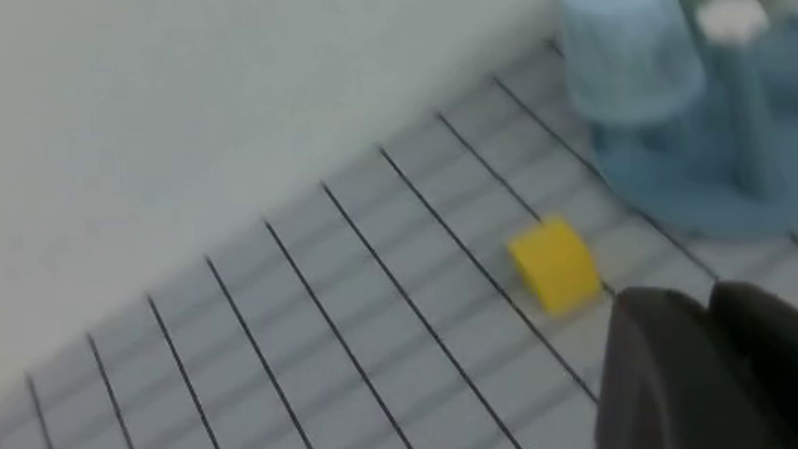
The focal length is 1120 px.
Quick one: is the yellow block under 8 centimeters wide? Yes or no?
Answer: yes
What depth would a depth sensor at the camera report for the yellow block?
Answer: around 62.3 centimeters
